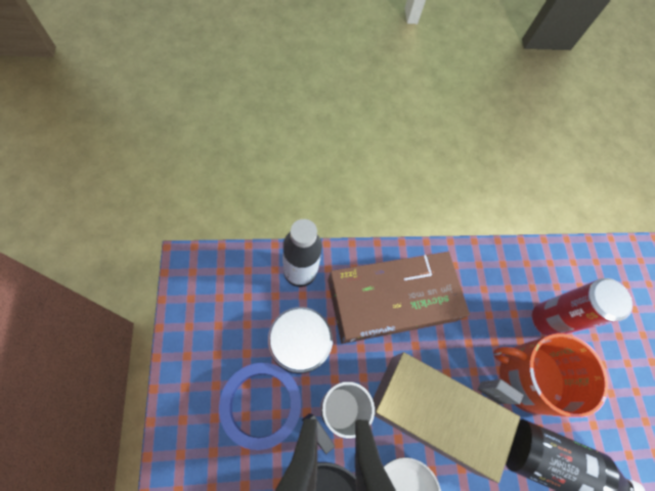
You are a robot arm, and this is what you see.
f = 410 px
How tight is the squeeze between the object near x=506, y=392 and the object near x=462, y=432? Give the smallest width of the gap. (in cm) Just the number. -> 1.5
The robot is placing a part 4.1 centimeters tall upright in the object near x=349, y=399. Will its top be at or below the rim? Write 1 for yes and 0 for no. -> 1
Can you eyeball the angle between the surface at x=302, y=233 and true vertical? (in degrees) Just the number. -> 90
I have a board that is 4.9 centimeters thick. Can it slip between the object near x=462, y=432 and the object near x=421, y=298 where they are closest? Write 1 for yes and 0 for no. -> 0
